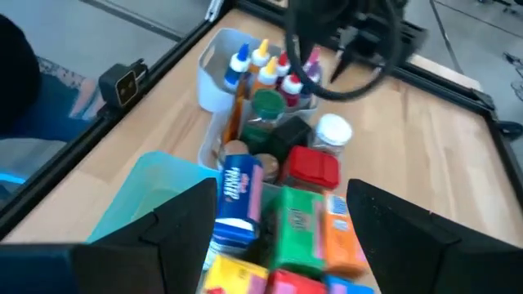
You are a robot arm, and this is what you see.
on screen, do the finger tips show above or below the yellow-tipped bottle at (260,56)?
below
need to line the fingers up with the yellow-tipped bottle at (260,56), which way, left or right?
left
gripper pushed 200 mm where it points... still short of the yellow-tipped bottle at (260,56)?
yes
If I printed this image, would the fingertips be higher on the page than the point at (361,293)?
yes
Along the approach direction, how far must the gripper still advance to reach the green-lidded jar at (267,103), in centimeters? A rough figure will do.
approx. 24 cm
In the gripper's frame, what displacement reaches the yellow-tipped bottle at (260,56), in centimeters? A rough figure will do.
left by 1 cm, up by 4 cm and forward by 33 cm
